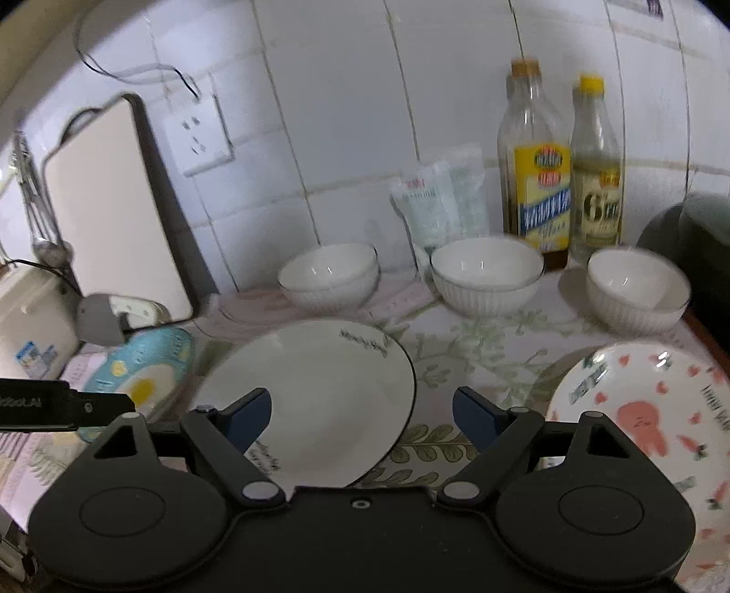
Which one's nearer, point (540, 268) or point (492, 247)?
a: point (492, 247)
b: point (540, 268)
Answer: b
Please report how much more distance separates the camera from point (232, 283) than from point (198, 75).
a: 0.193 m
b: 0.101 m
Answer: a
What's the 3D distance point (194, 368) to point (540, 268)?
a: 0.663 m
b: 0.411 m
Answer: b
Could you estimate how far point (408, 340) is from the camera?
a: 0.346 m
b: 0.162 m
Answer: a
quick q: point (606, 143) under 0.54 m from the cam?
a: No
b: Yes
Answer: b
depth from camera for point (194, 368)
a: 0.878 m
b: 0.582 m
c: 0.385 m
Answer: c
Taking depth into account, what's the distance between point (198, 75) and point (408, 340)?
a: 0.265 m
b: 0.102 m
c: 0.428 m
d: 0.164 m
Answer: c
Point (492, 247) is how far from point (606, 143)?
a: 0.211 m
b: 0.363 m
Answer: a
